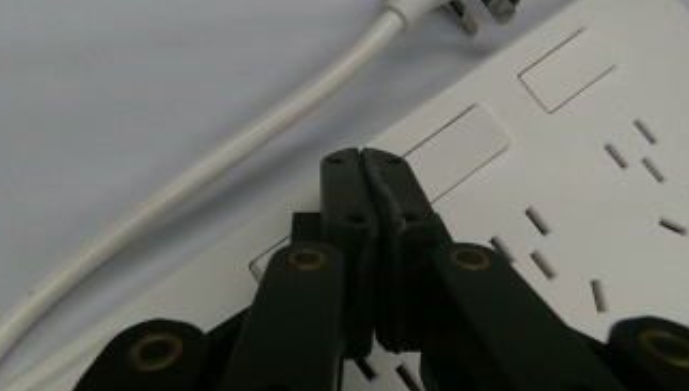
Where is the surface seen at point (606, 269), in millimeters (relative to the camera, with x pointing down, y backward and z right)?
(19, -121, 67)

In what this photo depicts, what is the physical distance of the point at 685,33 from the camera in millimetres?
143

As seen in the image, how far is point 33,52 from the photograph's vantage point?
0.136m

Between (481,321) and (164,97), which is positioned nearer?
(481,321)

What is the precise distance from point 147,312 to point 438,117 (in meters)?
0.086

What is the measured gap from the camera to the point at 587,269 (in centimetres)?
12.0

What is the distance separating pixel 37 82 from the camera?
0.134m

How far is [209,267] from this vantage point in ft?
0.347

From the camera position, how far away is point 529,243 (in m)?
0.119

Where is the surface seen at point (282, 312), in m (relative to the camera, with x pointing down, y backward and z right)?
(0.016, -0.062, -0.008)

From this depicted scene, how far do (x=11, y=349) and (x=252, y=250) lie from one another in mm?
70

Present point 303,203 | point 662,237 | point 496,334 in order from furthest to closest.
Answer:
point 662,237, point 303,203, point 496,334

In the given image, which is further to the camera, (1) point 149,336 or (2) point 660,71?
(2) point 660,71

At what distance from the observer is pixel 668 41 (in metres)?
0.141

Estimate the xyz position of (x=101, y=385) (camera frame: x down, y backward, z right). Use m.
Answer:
(0.022, -0.053, -0.028)

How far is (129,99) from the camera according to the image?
13.7 centimetres

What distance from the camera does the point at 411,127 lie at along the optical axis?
12.2 cm

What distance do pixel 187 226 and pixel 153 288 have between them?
0.105 feet

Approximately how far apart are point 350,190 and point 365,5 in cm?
9.3

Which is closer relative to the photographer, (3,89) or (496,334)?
(496,334)

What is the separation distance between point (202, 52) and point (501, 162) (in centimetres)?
9.5

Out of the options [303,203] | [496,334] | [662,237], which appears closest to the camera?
[496,334]
